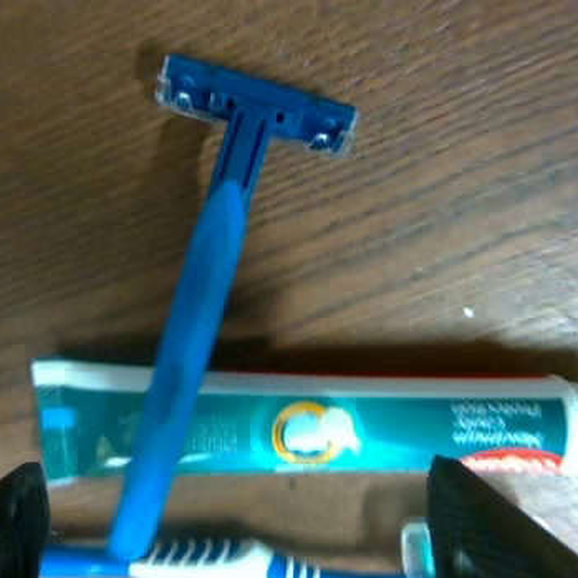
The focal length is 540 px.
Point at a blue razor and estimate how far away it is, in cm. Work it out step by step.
Location: (265, 110)
Edges: (122, 560), (263, 82)
Apparent size = √((263 - 122)² + (560 - 82)²) = 498 px
True size ≈ 11.2 cm
Depth = focal length · true size / apparent size = 540 · 11.2 / 498 = 12.1 cm
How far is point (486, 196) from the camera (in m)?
0.12
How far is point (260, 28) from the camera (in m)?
0.12
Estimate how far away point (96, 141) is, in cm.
12.8
